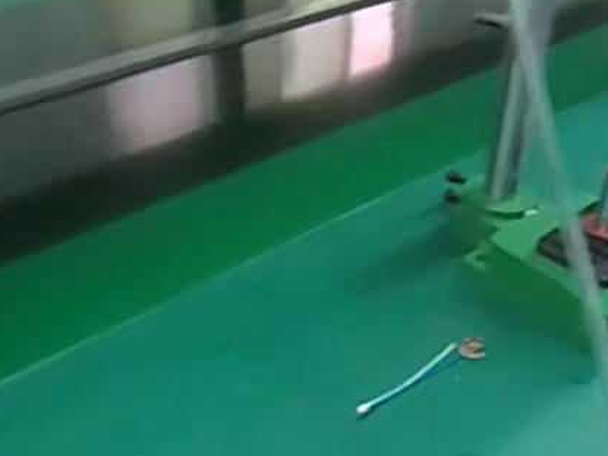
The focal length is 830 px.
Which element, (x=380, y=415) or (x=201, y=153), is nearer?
(x=380, y=415)

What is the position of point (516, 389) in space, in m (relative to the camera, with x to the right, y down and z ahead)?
(0.150, 0.114, 0.577)

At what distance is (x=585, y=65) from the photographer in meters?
1.030

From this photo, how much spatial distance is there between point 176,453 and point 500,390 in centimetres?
22.5

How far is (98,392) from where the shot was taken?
543 millimetres

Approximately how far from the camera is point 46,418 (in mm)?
518

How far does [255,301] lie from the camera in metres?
0.649

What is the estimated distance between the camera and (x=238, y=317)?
0.631m

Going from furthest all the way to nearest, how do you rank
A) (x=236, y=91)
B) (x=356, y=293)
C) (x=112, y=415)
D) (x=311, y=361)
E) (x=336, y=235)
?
(x=236, y=91) > (x=336, y=235) > (x=356, y=293) > (x=311, y=361) > (x=112, y=415)

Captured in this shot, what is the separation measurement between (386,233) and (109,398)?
29.2 centimetres

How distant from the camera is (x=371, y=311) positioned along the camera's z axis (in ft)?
2.115

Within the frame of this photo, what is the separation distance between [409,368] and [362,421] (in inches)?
2.55

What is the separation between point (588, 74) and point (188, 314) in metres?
0.654

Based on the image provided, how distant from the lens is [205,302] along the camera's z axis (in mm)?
643

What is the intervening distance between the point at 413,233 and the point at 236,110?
1118mm

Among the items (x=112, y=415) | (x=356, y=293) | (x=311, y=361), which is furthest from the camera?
(x=356, y=293)

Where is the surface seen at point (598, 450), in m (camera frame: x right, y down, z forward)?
(0.192, 0.146, 0.533)

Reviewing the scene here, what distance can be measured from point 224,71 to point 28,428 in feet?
4.393

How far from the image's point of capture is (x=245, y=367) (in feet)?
1.923

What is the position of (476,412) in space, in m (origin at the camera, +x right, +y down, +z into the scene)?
(0.117, 0.125, 0.557)

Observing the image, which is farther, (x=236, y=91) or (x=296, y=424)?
(x=236, y=91)

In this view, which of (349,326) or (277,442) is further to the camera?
(349,326)

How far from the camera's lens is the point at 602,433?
1.794 ft
